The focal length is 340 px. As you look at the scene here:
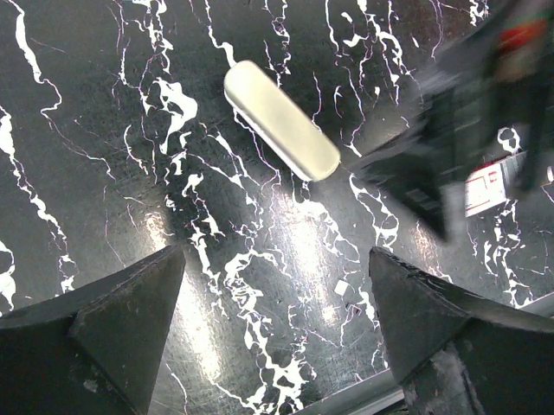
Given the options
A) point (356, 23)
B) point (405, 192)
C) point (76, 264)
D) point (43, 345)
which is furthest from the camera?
point (356, 23)

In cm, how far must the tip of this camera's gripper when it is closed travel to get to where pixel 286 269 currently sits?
15.2

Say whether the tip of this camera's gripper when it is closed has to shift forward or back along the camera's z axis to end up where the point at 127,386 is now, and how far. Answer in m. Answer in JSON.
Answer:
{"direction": "back", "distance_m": 0.053}

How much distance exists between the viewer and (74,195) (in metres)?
0.256

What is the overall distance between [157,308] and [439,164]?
0.422ft

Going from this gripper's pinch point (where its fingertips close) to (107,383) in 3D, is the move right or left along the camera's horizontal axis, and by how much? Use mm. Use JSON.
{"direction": "left", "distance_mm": 42}

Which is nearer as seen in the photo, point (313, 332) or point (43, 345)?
point (43, 345)

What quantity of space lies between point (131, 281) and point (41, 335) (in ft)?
0.127

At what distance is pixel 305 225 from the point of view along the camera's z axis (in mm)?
298

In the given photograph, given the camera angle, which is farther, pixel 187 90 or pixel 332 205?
pixel 332 205

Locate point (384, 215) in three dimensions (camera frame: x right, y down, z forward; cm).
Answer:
(9.9, 0.5, 31.4)

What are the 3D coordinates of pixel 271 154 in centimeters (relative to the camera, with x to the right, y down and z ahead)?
(-0.6, -4.8, 28.7)

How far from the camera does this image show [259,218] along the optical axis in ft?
0.946

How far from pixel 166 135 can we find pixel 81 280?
132 mm

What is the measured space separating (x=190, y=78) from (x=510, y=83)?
219 mm

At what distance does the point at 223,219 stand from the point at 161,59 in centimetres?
13.5

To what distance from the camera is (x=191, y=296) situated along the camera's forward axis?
281mm

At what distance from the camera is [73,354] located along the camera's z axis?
71 mm

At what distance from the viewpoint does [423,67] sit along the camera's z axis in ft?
1.024

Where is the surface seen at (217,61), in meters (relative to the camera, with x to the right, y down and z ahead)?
(-0.049, -0.120, 0.271)

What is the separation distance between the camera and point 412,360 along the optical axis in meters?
0.101

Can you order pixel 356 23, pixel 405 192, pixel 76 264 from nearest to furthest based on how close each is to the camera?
pixel 405 192 → pixel 76 264 → pixel 356 23

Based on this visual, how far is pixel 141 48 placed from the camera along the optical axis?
259 mm

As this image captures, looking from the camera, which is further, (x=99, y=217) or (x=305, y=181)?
(x=305, y=181)

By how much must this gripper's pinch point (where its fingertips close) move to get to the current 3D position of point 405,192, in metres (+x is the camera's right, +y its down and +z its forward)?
(0.073, -0.030, 0.039)

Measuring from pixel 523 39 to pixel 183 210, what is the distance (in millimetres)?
234

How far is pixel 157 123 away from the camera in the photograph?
0.265 m
